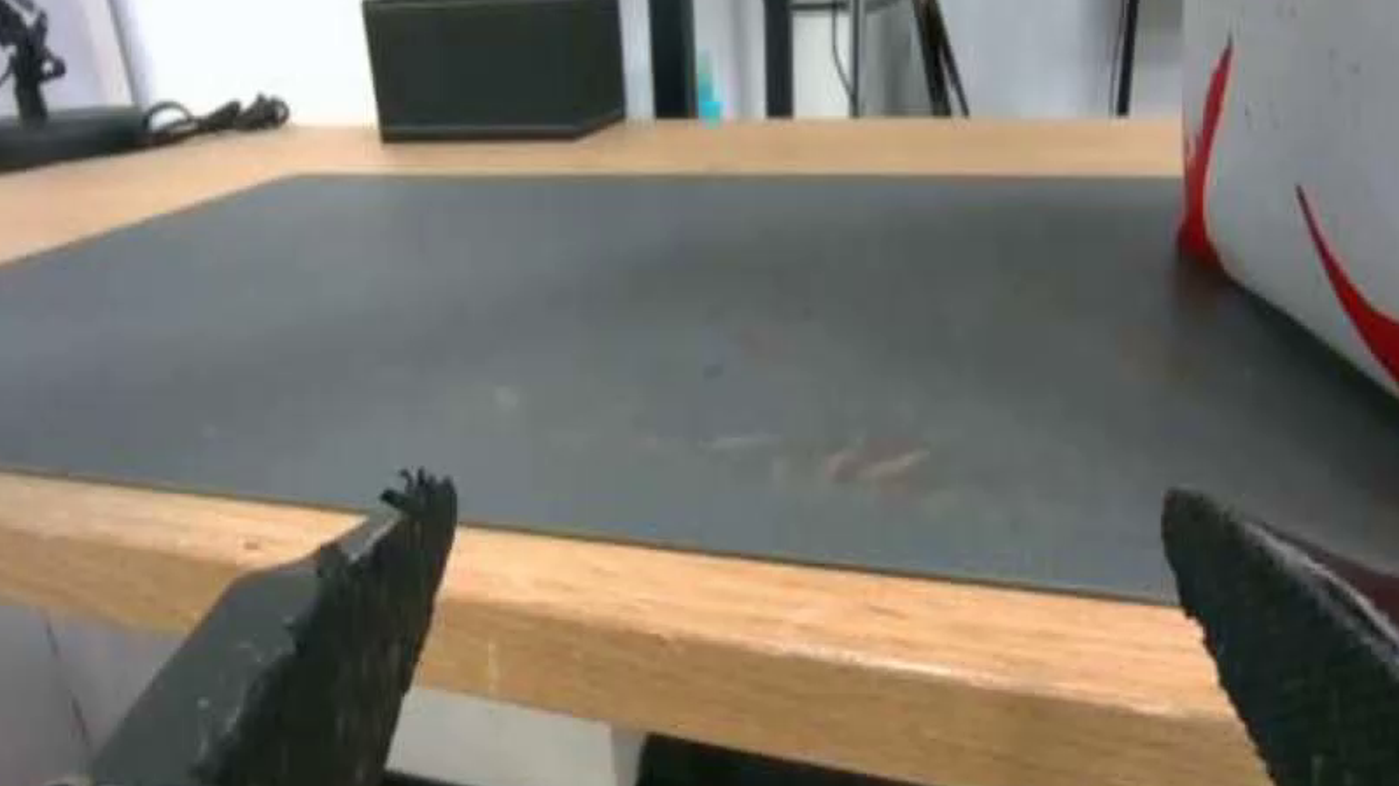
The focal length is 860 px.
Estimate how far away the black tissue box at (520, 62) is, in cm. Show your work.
True span ≈ 22.8 cm
Edge pixels: (371, 70), (621, 58)
Span in the image = √((621 − 371)² + (70 − 58)²) = 250 px
Depth = focal length × true span / span in the image = 860 × 22.8 / 250 = 78.4 cm
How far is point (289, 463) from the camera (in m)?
0.265
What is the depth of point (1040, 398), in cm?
27.1
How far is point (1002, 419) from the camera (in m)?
0.261
